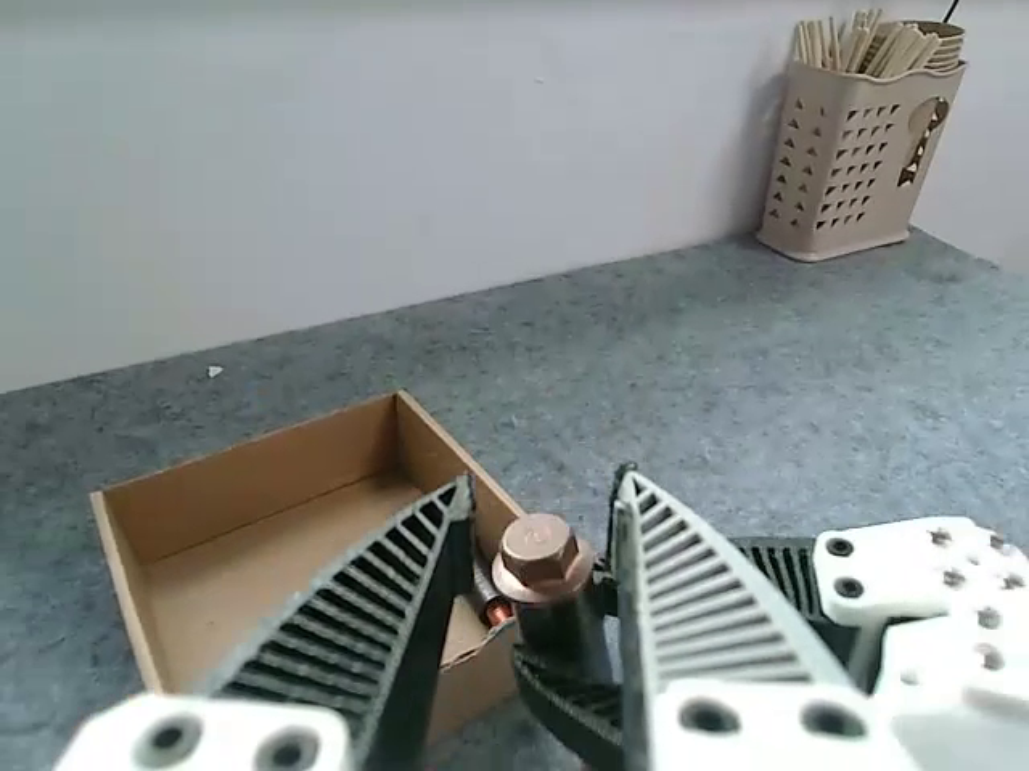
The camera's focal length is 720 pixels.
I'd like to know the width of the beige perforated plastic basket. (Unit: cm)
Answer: Probably around 13.6 cm.
